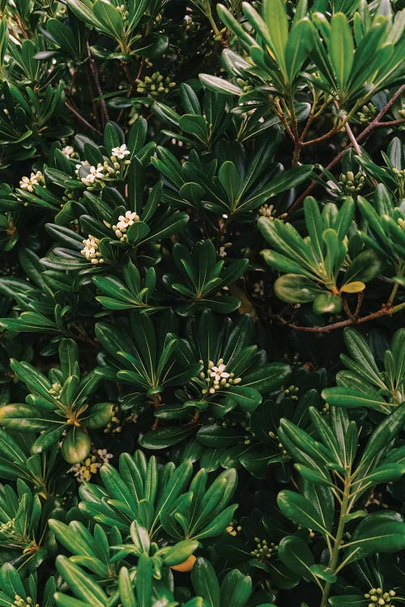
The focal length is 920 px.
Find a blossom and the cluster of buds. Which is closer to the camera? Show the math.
Blossom: pixel (218, 377), depth: about 92.5 cm
Cluster of buds: pixel (90, 465), depth: about 102.7 cm
Depths: 92.5 < 102.7
Closer: blossom
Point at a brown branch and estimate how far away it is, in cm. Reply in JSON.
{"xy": [98, 86], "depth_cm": 109.1}
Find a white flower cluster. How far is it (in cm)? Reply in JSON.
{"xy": [103, 169], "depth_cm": 96.5}
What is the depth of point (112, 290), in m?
0.911
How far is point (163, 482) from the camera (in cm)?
86.8
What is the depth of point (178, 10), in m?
1.064
